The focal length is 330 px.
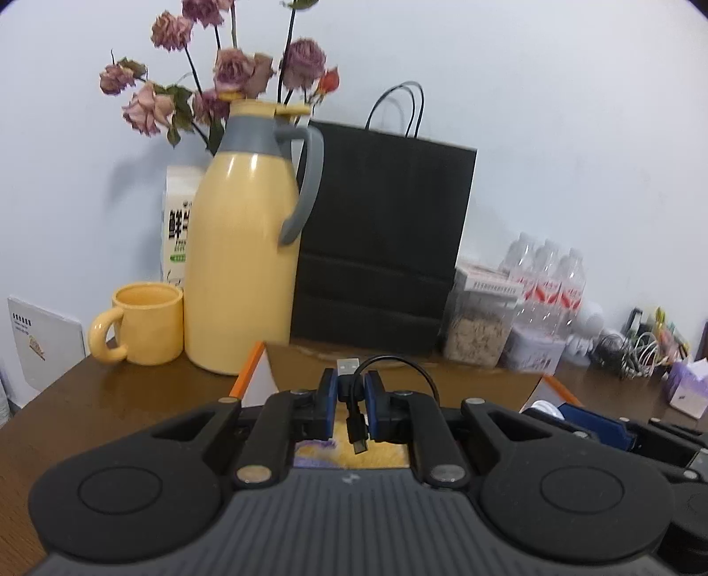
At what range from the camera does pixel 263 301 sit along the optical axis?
1.162ft

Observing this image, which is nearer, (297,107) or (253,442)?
(253,442)

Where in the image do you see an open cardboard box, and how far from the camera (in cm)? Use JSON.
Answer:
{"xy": [398, 368], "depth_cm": 32.7}

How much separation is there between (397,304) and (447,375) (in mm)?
179

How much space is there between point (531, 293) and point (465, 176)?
264 millimetres

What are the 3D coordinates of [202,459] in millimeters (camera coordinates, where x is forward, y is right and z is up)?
(61, -33, -36)

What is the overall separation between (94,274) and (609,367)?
119.2 cm

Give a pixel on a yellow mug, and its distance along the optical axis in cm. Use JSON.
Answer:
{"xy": [144, 324], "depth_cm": 32.2}

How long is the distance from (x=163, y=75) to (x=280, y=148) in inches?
17.67

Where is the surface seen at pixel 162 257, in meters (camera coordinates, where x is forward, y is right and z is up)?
(0.412, -0.269, 0.055)

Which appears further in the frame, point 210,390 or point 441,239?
point 441,239

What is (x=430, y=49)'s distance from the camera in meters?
0.472

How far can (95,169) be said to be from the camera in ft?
1.752

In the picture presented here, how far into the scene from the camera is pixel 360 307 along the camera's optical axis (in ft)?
1.621

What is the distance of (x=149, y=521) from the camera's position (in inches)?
1.53

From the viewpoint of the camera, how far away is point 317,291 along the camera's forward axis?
49.1cm

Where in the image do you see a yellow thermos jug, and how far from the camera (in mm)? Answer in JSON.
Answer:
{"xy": [241, 248], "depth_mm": 327}

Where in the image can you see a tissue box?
(688, 390)

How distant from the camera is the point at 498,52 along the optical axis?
46.4 centimetres

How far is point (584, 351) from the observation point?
58.4 cm

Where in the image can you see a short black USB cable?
[354, 414]

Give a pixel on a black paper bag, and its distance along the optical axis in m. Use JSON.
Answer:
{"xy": [381, 239], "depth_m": 0.472}

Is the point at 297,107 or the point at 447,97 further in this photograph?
the point at 447,97
